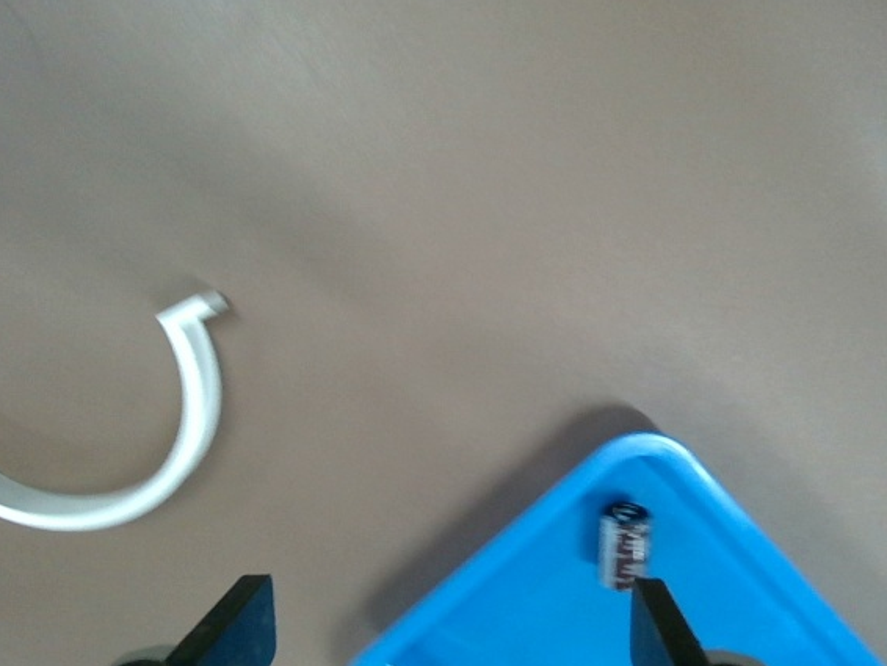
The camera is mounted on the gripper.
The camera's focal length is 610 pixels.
What size is the capacitor @ (627, 522) along its longest edge, in centimetres? Digits only. -> 5.3
What's the distance from my viewpoint to the blue tray @ (511, 657), in centimetres? Digits only. -> 40.3
teleop here, will the capacitor @ (627, 522) fit between the pads at 1 cm open? (yes/no) -> no
What is the Euclidean distance between the capacitor @ (627, 522) and the blue tray @ (511, 657), in centimetres? Digits only. -> 13.1
